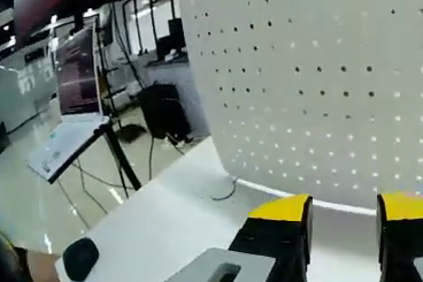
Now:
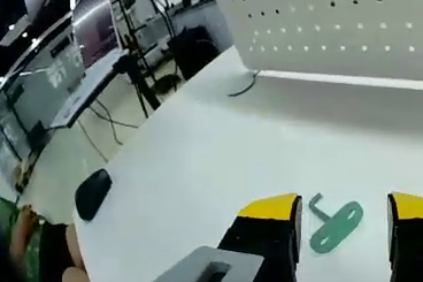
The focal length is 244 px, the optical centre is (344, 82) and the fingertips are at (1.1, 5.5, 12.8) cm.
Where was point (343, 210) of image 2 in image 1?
out of view
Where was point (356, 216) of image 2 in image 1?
out of view
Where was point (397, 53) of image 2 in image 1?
[362, 177]
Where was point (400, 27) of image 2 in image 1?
[366, 152]
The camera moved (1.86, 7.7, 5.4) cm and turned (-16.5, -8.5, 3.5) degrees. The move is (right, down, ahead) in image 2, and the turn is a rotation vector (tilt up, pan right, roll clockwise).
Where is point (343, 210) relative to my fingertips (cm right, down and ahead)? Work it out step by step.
Match in image 1: out of view, so can't triangulate
Depth by eye ≈ 14.1 cm
Right of the camera ≈ -0.1 cm
Down from the camera ≈ 8.2 cm
Offset = (right, down, depth) - fingertips = (-0.1, 8.2, 14.1) - (1.1, 5.5, 12.8) = (-1.2, 2.7, 1.3) cm
Between the fingers? no
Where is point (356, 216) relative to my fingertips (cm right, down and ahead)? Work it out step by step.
Match in image 1: out of view, so can't triangulate
Depth by eye ≈ 14.7 cm
Right of the camera ≈ 0.8 cm
Down from the camera ≈ 9.1 cm
Offset = (right, down, depth) - fingertips = (0.8, 9.1, 14.7) - (1.1, 5.5, 12.8) = (-0.3, 3.6, 1.9) cm
Between the fingers? no
